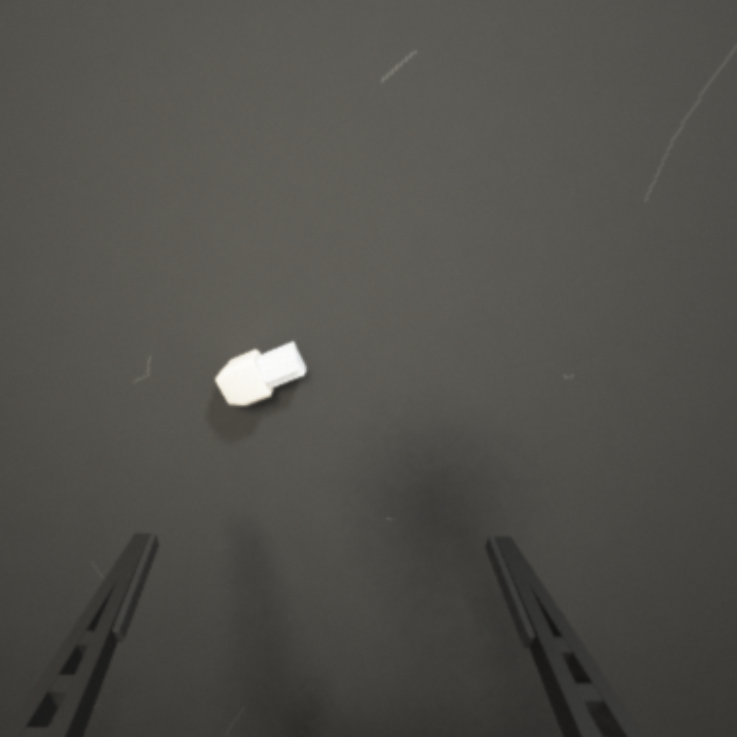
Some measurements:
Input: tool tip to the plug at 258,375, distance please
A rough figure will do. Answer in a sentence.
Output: The straight-line distance between the gripper tips and the plug at 258,375 is 71 mm.
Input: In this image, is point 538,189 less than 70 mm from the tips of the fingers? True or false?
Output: False
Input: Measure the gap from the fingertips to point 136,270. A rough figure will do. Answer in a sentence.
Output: The distance from the fingertips to point 136,270 is 120 mm.
